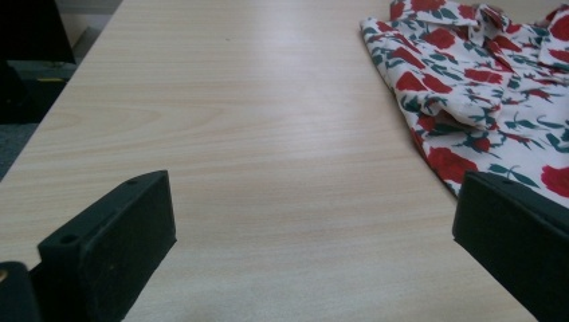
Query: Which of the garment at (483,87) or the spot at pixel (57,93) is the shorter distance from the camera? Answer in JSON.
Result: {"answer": "garment at (483,87)"}
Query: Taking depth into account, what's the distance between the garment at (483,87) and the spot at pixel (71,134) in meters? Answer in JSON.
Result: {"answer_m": 0.313}
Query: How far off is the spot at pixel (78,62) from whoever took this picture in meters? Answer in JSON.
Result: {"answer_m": 1.471}
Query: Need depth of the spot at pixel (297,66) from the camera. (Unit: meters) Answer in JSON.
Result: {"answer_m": 0.267}
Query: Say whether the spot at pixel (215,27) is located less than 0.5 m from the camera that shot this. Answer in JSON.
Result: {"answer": true}
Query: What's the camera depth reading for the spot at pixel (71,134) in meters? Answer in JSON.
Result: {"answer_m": 0.178}
